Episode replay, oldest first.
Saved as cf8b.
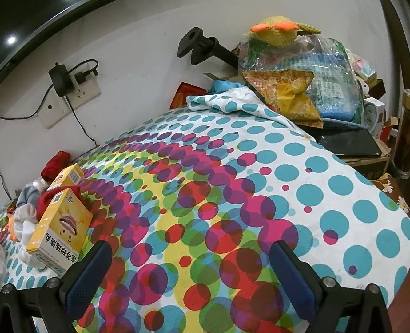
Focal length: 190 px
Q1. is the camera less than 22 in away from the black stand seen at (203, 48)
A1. Yes.

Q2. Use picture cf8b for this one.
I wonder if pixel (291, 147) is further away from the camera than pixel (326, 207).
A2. Yes.

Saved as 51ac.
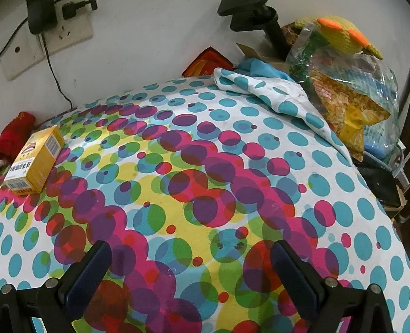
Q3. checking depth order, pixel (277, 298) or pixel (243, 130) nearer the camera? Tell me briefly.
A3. The nearer one is pixel (277, 298).

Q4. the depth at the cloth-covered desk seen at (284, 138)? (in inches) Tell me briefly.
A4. It's about 7.6 in away.

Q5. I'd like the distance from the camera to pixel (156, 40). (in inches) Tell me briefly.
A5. Approximately 10.0 in.

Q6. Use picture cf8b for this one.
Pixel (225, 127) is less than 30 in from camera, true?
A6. Yes.

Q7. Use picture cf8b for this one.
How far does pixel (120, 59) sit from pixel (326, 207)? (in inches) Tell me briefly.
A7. Close to 17.9 in.

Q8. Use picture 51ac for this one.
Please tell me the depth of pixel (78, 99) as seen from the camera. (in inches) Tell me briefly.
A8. Looks like 10.5 in.

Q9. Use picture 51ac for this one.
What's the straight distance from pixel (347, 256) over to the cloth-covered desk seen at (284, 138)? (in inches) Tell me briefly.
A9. 5.3 in or so.

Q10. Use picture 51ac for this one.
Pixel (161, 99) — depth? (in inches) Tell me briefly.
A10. That's 10.1 in.

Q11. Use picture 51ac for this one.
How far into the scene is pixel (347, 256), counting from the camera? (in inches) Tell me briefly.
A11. About 4.0 in.

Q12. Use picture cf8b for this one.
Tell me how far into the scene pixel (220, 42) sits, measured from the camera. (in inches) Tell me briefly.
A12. That's 15.9 in.

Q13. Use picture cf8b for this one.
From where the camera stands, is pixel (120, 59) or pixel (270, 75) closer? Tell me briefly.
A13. Pixel (270, 75) is closer.

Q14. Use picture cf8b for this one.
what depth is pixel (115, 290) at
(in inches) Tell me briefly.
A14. The camera is 4.6 in from pixel (115, 290).

